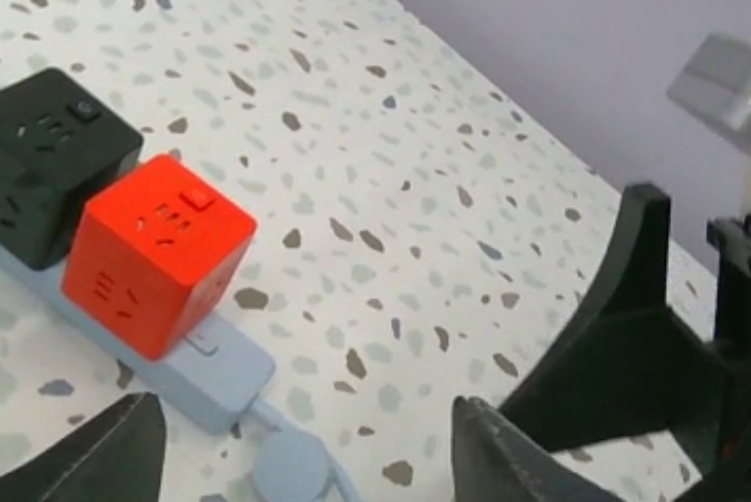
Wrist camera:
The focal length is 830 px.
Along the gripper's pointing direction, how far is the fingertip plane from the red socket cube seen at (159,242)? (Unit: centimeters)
16.6 centimeters

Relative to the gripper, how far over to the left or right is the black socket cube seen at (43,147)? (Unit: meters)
0.124 meters left

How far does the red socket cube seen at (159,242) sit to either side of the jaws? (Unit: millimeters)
72 millimeters left

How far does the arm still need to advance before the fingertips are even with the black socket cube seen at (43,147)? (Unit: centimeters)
20.0 centimeters

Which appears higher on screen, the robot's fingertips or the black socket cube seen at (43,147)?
the black socket cube seen at (43,147)

